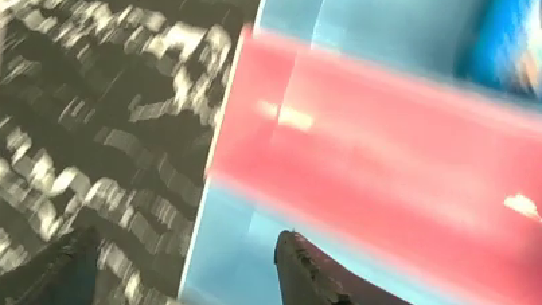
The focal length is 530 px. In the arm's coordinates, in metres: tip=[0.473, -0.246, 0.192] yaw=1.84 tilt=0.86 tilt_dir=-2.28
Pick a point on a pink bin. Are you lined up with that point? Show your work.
Pink bin: pixel (486, 198)
Where the gripper would land if lowered straight down: (361, 162)
Error right in the picture: about 0.063 m
Error up in the picture: about -0.011 m
Picture right, in the arm's axes = (cos(yaw), sin(yaw)) = (cos(1.84), sin(1.84)) = (-0.266, 0.964)
Picture up, in the arm's axes = (-sin(yaw), cos(yaw)) = (-0.964, -0.266)
Move = error right * picture right + error up * picture up = 0.063 * (-0.266, 0.964) + (-0.011) * (-0.964, -0.266) = (-0.006, 0.064) m
New position = tip + move = (0.473, -0.246) + (-0.006, 0.064) = (0.467, -0.182) m
Distance to move = sqrt((-0.006)^2 + 0.064^2) = 0.064 m
Lined up (within 0.02 m)? 0.064 >= 0.02, so no
